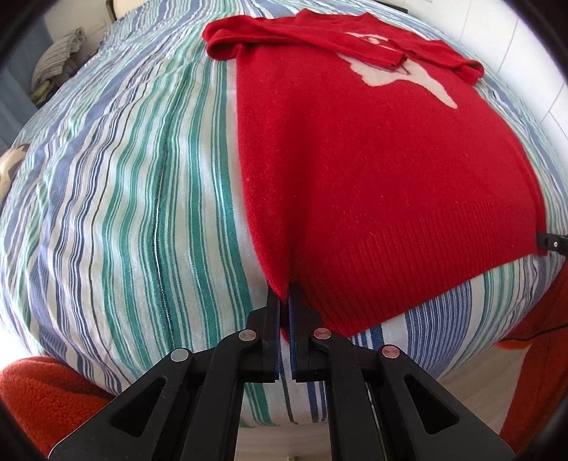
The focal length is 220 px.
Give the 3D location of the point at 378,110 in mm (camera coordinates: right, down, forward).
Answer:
(72, -94, 132)

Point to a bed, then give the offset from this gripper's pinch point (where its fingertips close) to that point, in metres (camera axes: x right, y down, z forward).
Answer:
(117, 199), offset (-0.119, -0.062, -0.004)

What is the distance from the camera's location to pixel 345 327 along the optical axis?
0.100m

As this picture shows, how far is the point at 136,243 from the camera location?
0.370 ft

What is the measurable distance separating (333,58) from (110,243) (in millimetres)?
264

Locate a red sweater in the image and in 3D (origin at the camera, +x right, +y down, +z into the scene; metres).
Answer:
(355, 160), at (0.044, -0.045, 0.119)

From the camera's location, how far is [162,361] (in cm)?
5.8

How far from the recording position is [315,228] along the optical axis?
0.362ft

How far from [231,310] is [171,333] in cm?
4.0

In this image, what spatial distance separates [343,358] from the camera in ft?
0.204

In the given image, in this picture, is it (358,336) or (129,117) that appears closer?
(358,336)

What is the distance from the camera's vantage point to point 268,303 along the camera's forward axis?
97 mm

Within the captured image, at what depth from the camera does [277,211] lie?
0.367 ft

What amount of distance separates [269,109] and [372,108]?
0.077m

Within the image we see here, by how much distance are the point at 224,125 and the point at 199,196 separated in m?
0.065

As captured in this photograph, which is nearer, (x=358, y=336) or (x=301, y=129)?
(x=358, y=336)

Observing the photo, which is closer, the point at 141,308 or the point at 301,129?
the point at 141,308

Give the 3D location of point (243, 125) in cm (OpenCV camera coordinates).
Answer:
(-2.7, -7.7, 13.8)

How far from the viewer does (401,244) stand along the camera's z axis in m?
0.103
